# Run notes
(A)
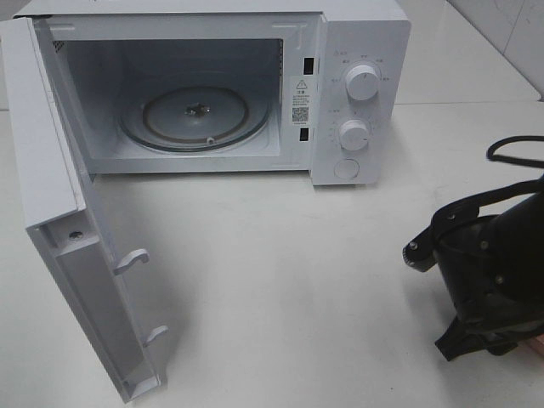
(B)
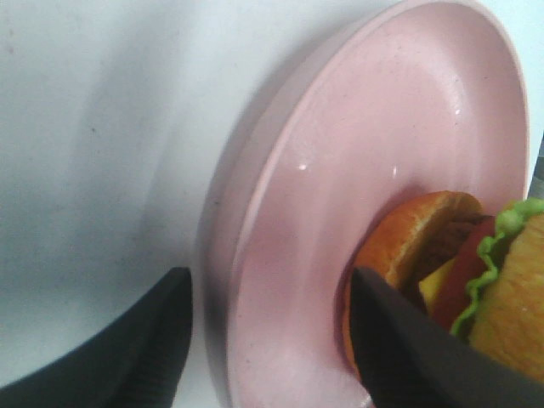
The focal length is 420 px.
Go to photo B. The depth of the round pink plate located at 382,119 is 190 mm.
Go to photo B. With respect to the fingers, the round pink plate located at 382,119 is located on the right.
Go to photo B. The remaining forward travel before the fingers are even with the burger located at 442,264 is 39 mm.
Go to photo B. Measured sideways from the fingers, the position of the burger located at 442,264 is 66 mm to the right.
